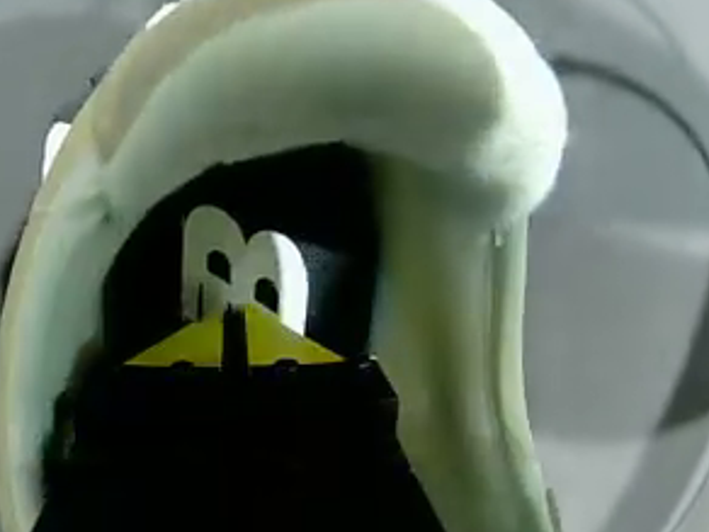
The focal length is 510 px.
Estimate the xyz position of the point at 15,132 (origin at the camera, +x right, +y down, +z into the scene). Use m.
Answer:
(-0.095, -0.034, 0.119)

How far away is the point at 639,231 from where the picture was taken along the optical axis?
234 millimetres

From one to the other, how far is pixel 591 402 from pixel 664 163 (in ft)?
0.419

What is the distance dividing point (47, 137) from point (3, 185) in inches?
0.77

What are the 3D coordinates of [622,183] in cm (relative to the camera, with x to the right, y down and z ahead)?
(13.2, -3.0, 22.6)

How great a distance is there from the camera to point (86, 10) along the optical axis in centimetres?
12.3

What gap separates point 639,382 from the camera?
0.244 metres

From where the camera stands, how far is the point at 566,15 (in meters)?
0.208

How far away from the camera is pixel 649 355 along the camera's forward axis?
246mm

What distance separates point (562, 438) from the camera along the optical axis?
0.219 m

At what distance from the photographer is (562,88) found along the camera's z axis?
0.673 ft

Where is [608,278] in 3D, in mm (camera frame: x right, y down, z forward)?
(120, 13, 223)

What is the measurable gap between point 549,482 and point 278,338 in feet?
0.609

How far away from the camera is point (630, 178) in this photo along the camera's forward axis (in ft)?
0.751

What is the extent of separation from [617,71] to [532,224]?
0.332 feet

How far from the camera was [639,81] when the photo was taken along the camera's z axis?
0.234 m

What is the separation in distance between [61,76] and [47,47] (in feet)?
0.035

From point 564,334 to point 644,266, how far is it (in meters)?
0.068
